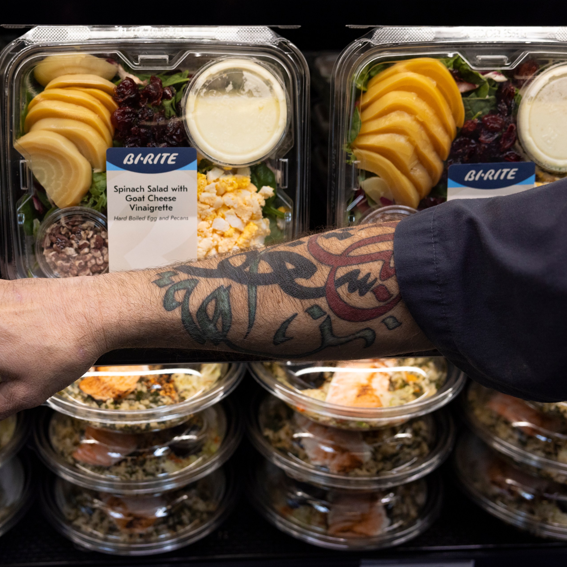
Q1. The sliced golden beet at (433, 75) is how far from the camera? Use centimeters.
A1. 59.3 cm.

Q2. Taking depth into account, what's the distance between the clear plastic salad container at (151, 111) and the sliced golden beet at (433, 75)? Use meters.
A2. 0.204 m.

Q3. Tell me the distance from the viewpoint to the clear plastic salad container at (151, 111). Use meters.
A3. 0.585 m.

